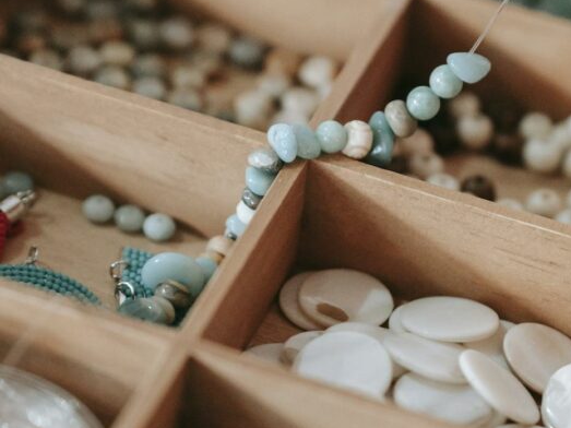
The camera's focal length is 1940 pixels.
Question: Which lies at a shorter distance from the camera: the point at (442, 162) or the strand of strung beads @ (285, 150)?
Answer: The strand of strung beads @ (285, 150).

Question: What depth would a depth sensor at the camera report for the point at (568, 290)? I need it in cm.
Answer: Roughly 37.9 cm.

Question: From this vantage point, how far off is the point at (82, 153)? I need it in cm.
Answer: Roughly 39.9 cm.

Question: Determine the distance from the strand of strung beads @ (285, 150) to the point at (82, 153). I need it in cm.
Answer: Roughly 5.2 cm.

Question: Report the depth value at the point at (283, 74). I need it in cm.
Answer: Roughly 44.4 cm.

Question: How far does the point at (442, 162) sit from the point at (568, 290)? I need it in cm.
Answer: Roughly 7.0 cm.

